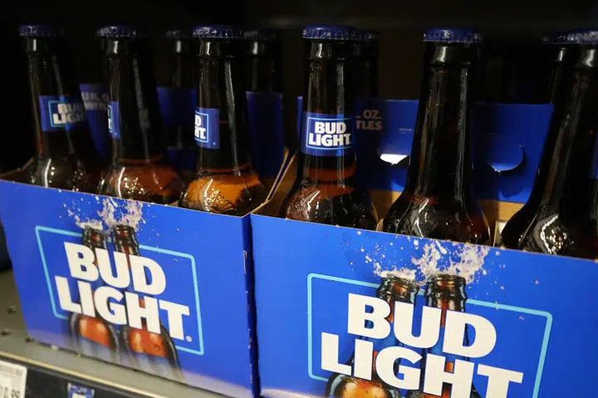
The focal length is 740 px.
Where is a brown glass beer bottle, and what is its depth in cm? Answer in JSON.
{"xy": [443, 148], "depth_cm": 45.2}
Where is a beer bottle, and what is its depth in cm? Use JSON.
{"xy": [579, 157], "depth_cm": 42.4}
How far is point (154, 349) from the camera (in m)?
0.50
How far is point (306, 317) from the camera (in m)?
0.45
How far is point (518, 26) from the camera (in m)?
0.64
